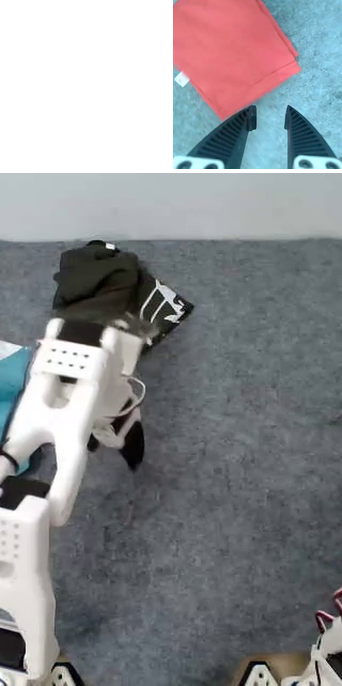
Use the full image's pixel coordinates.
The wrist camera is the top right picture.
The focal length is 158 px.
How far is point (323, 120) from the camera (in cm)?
26.8
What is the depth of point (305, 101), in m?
0.26
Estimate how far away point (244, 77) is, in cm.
21.7
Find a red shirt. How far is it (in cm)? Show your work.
Position in the image: (225, 52)
Opposite edges: (184, 73), (270, 13)
Span in pixels = sqrt((270 - 184)^2 + (73 - 13)^2) = 105 px
Real span: about 13.9 cm
Distance from the camera = focal length * real span / span in pixels = 158 * 13.9 / 105 = 20.9 cm
